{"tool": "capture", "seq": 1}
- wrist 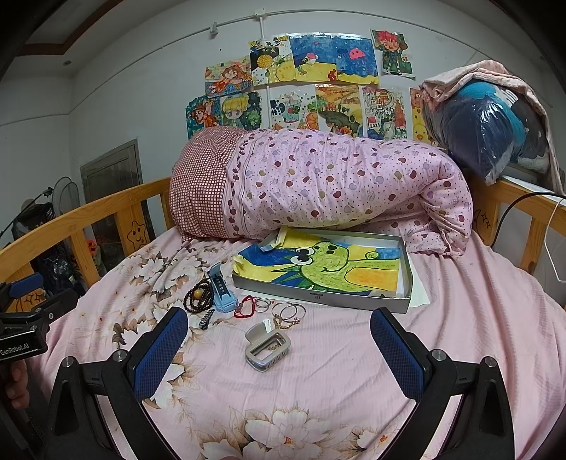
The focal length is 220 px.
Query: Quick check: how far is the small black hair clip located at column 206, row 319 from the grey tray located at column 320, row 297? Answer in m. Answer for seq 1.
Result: 0.205 metres
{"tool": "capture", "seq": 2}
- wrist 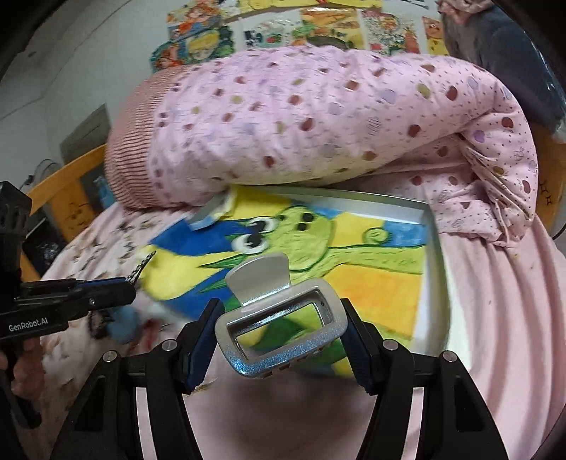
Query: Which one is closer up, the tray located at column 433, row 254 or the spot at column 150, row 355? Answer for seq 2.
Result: the spot at column 150, row 355
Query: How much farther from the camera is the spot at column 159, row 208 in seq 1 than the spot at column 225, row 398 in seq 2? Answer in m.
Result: 1.287 metres
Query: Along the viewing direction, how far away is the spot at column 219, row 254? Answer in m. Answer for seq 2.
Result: 0.304 metres
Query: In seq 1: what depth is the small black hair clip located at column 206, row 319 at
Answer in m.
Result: 0.356 metres
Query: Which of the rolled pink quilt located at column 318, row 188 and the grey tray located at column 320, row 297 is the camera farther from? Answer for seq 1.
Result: the rolled pink quilt
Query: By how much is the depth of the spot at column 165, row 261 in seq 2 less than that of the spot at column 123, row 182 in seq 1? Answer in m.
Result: 1.090 metres
